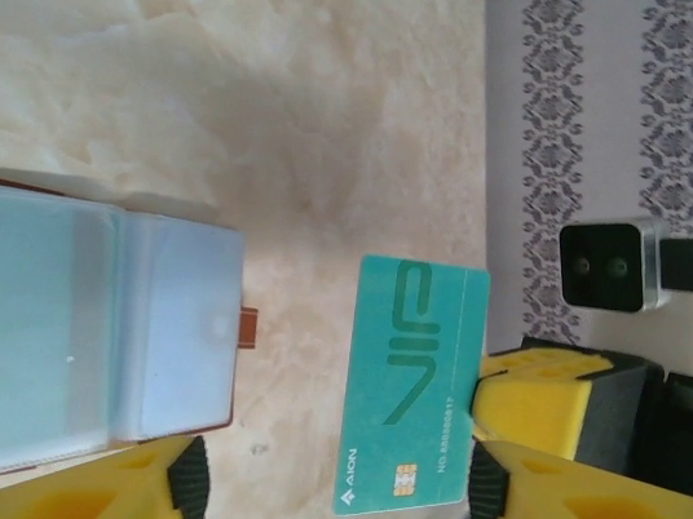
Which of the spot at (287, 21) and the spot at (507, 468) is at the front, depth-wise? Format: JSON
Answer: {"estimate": "spot at (507, 468)"}
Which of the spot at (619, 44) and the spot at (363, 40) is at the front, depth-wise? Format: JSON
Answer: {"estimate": "spot at (363, 40)"}
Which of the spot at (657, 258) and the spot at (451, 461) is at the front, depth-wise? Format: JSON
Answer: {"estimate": "spot at (451, 461)"}
